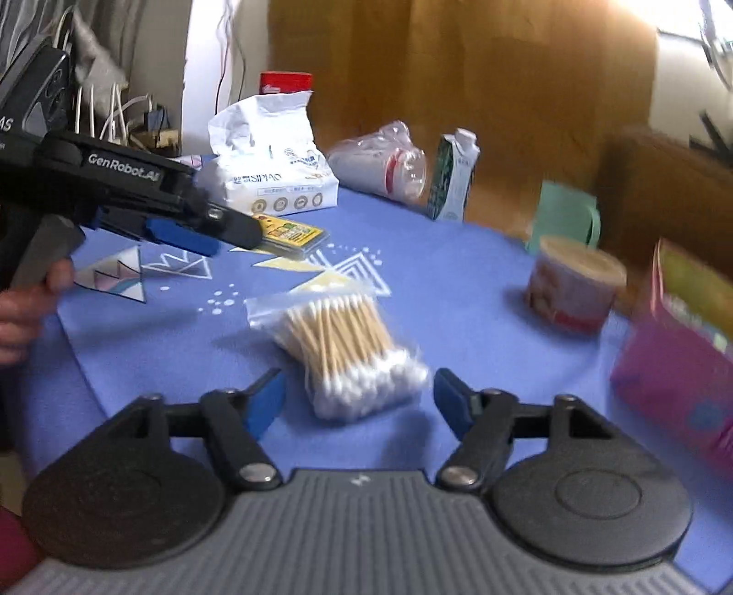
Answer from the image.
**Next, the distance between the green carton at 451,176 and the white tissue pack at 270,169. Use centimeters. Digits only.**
23

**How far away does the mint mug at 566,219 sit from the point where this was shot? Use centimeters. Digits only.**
35

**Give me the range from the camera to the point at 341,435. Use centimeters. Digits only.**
14

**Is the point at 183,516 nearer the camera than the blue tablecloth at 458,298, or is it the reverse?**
point at 183,516

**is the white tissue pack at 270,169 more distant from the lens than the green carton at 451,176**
no

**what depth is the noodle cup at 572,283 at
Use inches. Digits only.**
8

